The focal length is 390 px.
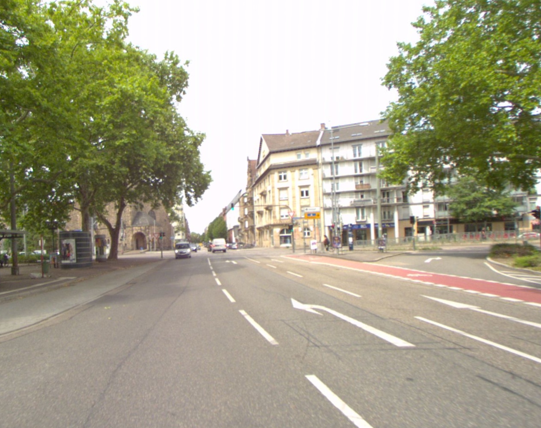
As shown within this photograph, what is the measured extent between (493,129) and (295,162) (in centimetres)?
4773

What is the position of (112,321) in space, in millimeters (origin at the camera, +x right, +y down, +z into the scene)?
(-3664, 2453, 8253)

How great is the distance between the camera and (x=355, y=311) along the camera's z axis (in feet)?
29.9

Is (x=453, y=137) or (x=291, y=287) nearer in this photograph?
(x=291, y=287)

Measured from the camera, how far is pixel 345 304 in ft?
32.8

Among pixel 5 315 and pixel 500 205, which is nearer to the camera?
pixel 5 315

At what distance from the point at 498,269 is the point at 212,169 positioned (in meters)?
30.8

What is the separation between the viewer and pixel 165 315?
29.6 feet

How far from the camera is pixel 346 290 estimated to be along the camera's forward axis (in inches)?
488

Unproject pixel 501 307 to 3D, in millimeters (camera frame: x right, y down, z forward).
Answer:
(4942, 2127, 9857)

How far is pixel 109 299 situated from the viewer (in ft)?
40.7

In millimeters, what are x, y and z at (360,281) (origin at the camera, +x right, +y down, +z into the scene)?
(3073, 2497, 15032)

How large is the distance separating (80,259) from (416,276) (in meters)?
20.9

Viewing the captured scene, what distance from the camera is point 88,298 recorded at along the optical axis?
12604 millimetres

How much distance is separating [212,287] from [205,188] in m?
30.1

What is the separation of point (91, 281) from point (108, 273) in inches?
188

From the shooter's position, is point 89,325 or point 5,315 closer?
point 89,325

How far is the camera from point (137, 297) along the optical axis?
12476 millimetres

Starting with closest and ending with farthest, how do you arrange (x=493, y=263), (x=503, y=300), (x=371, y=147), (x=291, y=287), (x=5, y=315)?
(x=5, y=315)
(x=503, y=300)
(x=291, y=287)
(x=493, y=263)
(x=371, y=147)

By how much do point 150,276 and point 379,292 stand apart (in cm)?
1370

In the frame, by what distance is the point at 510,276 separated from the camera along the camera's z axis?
16.5 meters

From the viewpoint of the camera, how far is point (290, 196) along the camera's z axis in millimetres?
76383

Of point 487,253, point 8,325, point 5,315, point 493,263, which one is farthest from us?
point 487,253
